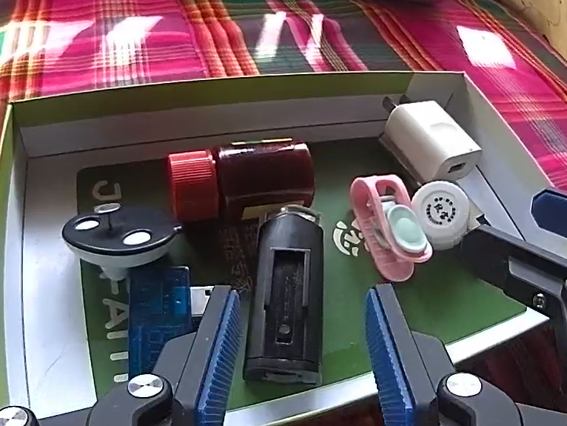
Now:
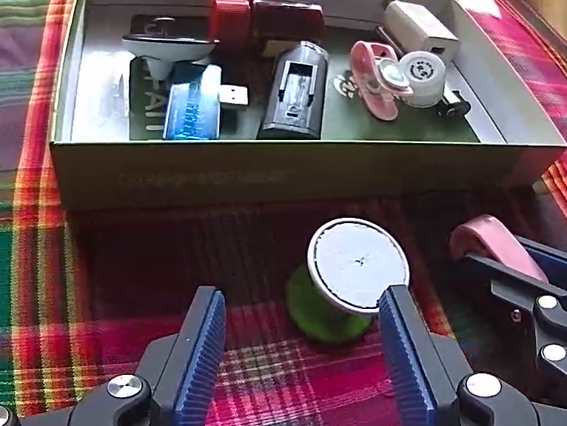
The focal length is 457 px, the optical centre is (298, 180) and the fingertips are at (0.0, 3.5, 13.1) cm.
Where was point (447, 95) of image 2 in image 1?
[472, 227]
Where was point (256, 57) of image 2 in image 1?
[234, 222]
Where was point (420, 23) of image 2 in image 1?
[433, 135]
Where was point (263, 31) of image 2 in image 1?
[236, 195]
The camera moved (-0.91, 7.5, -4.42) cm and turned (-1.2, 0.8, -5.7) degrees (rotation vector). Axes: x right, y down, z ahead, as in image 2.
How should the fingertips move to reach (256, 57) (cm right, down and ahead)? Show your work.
Same point in image 1: (234, 222)
Lens distortion: small
With the camera's turn undone = (234, 222) rotated by (1.2, -0.8, 5.7) degrees = (224, 206)
Disparity in y = 206 - 57 = 149 px
Pixels from centre = 206 - 180 = 26 px
Depth = (focal length * move down - pixels from centre * move ahead) / disparity = (457 * 7.5 - 26 * (-4.42)) / 149 = (3427.5 - (-114.92)) / 149 = 3542.42 / 149 = 23.8 cm
Right of the camera ~ -2.3 cm
Down from the camera ~ -6.6 cm
Offset = (right, down, depth) - fingertips = (-2.3, -6.6, 23.8) - (0.0, 3.5, 13.1) = (-2.3, -10.1, 10.7) cm
If I closed now, would that point be between the fingertips? no
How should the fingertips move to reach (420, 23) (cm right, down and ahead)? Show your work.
Same point in image 1: (433, 135)
Lens distortion: too large to triangulate
Estimated depth ~ 25.3 cm
Right of the camera ~ 7.2 cm
Down from the camera ~ -9.3 cm
Offset = (right, down, depth) - fingertips = (7.2, -9.3, 25.3) - (0.0, 3.5, 13.1) = (7.2, -12.8, 12.2) cm
If I closed now, would that point be between the fingertips? no
